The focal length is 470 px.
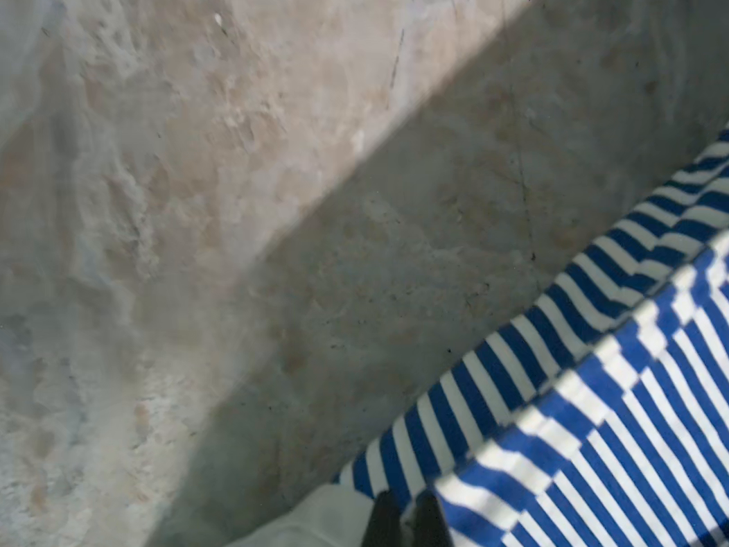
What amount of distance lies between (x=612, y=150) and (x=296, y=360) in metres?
0.125

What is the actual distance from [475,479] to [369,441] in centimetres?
7.0

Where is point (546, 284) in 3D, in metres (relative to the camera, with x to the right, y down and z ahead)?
(0.064, 0.003, 0.159)

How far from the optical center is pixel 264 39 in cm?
13.4

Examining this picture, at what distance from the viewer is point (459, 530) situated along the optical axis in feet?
0.335

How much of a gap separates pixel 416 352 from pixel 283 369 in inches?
1.75

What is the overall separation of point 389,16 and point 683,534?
0.215 m

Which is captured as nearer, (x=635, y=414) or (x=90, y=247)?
(x=90, y=247)

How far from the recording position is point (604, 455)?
17.3 centimetres

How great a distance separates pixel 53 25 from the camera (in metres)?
0.130

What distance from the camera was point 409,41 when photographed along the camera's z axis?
0.451ft

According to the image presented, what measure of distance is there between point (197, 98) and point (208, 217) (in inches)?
1.27

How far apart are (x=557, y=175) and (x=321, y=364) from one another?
9.8 cm

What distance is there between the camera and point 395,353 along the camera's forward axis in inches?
6.29

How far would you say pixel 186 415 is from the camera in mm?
158

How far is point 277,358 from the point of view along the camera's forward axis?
15.6cm

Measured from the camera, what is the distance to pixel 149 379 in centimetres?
15.4

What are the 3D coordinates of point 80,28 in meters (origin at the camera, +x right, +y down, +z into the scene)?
(-0.077, -0.063, 0.131)

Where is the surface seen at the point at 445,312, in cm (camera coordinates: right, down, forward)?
(2.8, 1.2, 15.8)

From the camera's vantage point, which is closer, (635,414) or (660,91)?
(660,91)

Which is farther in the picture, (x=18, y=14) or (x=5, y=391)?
(x=5, y=391)
